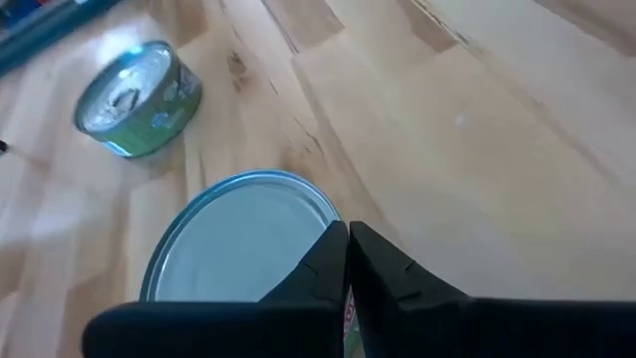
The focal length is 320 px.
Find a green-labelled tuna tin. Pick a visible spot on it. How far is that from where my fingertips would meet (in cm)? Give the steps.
Where the fingertips would meet: pixel (349, 238), depth: about 11.0 cm
Green-labelled tuna tin: pixel (137, 103), depth: about 20.5 cm
Ahead = object depth - fingertip depth = 20.5 - 11.0 = 9.5 cm
Right of the fingertips: about -12.7 cm
Down from the fingertips: about -6.9 cm
Straight-line distance = sqrt(ahead^2 + right^2 + down^2) = sqrt(9.5^2 + (-12.7)^2 + (-6.9)^2) = 17.3 cm
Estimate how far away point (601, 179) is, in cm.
11.8
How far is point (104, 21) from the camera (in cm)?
39.2
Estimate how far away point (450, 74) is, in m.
0.166
